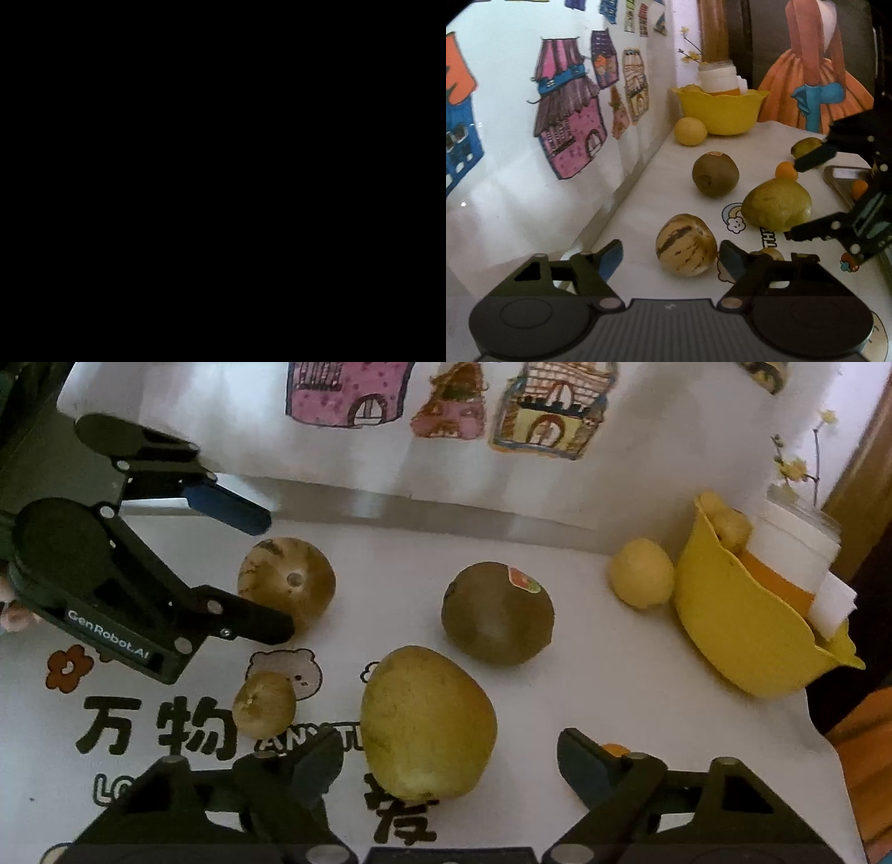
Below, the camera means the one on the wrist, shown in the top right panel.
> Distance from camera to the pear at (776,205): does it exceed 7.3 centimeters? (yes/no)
Yes.
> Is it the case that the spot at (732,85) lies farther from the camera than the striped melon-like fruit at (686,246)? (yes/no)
Yes.
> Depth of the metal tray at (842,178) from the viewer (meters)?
0.265 meters.
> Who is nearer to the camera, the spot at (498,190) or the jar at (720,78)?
The spot at (498,190).
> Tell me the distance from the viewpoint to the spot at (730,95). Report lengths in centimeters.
37.8 centimeters.
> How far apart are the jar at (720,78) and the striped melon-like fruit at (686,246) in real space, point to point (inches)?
14.1 inches.
